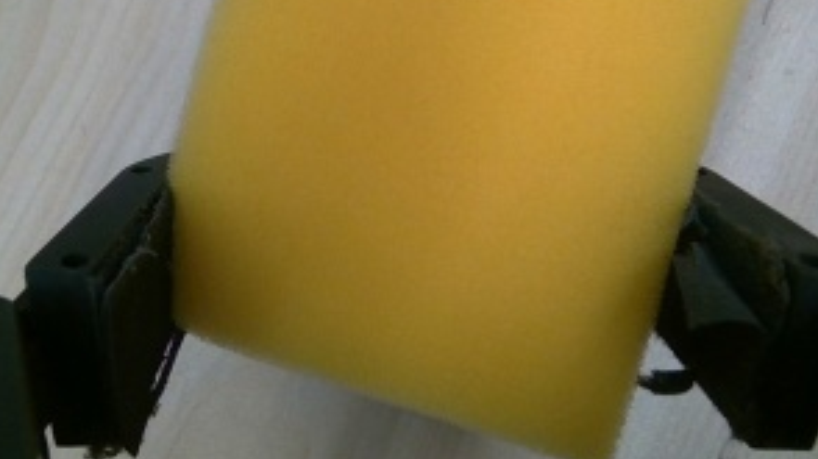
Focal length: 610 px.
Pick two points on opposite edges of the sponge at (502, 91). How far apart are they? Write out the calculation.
Real size ≈ 6.3 cm
Edges: (218, 7), (698, 149)
Size in pixels = √((698 - 218)² + (149 - 7)²) = 501 px
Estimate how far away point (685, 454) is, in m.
0.130
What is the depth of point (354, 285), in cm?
7.1
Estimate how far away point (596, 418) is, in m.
0.072
